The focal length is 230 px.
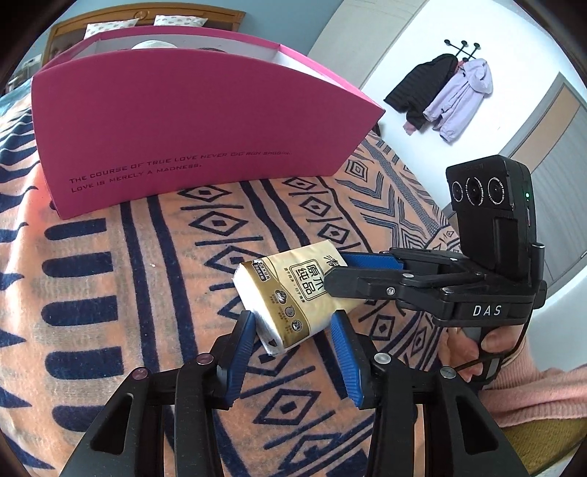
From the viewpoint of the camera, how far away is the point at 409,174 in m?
0.440

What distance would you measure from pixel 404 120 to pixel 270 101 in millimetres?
1663

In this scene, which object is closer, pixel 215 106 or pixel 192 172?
pixel 215 106

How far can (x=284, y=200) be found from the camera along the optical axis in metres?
0.198

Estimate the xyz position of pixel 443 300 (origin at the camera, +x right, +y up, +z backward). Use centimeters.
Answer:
(7.1, -2.0, -9.1)

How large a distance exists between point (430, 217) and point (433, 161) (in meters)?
1.226

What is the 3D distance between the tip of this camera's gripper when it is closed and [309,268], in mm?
31

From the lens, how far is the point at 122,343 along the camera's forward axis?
8.5 cm

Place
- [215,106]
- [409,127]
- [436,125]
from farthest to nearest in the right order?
[409,127] → [436,125] → [215,106]

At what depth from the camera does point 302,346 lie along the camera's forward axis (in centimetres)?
13.3

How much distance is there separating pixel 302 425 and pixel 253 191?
17.8 centimetres

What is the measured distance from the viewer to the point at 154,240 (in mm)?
123

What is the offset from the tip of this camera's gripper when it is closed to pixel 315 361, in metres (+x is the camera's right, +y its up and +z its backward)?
(0.013, -0.029, 0.000)

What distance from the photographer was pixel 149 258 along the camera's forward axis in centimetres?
11.7

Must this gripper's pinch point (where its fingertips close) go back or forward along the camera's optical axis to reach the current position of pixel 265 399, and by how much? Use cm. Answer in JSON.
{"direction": "back", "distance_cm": 2.5}

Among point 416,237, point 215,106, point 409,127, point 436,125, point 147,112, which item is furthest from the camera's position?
point 409,127

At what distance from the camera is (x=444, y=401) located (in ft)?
0.163

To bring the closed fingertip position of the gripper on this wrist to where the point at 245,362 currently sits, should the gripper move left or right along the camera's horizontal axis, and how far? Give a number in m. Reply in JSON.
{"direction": "left", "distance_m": 0.021}

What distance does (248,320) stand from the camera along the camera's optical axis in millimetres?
107

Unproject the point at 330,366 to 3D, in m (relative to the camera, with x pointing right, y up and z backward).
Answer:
(0.023, -0.069, -0.133)

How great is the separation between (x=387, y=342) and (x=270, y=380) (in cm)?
10.2

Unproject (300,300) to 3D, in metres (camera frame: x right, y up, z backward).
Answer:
(0.003, -0.022, -0.121)

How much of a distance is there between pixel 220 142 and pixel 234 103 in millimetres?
31

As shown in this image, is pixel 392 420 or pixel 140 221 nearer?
pixel 392 420

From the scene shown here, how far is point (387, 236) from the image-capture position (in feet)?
0.822

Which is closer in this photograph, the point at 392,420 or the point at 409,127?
the point at 392,420

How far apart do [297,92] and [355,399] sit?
0.177 meters
